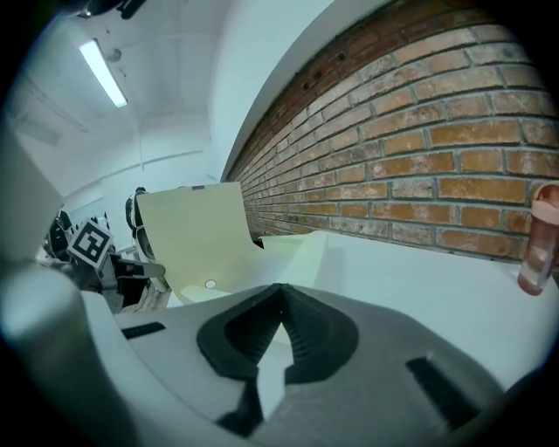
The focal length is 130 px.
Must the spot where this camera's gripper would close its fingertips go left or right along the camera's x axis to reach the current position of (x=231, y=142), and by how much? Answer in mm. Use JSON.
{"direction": "left", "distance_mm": 423}

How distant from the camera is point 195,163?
2194 mm

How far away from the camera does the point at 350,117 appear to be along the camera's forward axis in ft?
1.047

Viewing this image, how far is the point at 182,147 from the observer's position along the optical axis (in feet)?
6.651

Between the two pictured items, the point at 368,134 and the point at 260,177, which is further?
the point at 260,177

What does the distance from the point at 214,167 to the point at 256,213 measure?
5.811ft

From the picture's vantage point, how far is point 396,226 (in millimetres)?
302

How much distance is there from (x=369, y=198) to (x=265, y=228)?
95.0 centimetres

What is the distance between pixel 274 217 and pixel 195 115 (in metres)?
2.972

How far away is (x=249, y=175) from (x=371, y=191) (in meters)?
1.119

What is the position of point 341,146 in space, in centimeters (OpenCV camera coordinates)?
(20.4, -24.8, 38.7)

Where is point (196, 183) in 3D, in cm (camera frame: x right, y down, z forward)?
(-162.7, -69.5, 225.2)

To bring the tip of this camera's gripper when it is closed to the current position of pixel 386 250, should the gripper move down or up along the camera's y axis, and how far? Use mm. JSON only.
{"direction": "down", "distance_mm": 34}

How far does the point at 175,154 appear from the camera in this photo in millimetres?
1969

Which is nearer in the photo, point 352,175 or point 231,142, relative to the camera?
point 352,175

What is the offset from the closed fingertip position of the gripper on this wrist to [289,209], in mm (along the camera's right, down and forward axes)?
(60, -110, 669)

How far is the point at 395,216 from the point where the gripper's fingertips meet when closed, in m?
0.385

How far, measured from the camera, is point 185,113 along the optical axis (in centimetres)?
190.8

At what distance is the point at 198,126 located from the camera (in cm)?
210.9

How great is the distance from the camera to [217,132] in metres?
1.439

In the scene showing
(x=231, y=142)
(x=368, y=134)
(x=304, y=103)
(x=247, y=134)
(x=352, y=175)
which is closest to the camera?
(x=368, y=134)

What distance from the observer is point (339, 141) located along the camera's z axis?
0.385 meters

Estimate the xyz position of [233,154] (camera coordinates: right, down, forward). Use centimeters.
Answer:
(-47.7, -65.5, 121.1)

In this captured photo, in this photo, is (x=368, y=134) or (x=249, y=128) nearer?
(x=368, y=134)

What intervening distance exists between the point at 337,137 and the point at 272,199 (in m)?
0.616

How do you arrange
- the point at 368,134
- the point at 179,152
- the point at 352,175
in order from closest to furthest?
the point at 368,134 < the point at 352,175 < the point at 179,152

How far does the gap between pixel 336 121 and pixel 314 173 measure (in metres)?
0.216
